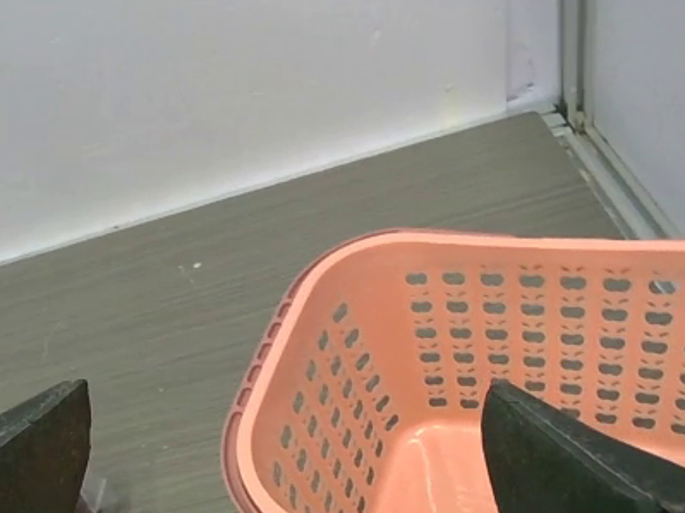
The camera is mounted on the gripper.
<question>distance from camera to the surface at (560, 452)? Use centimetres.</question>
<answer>10.6 cm</answer>
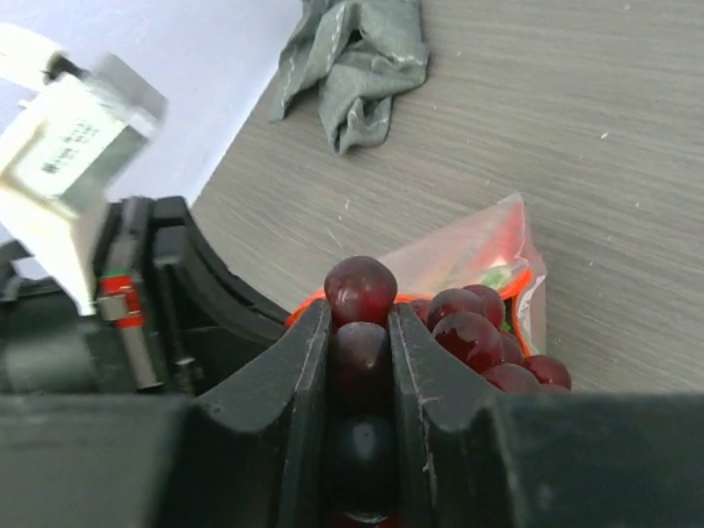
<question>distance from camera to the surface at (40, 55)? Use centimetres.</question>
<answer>17.4 cm</answer>
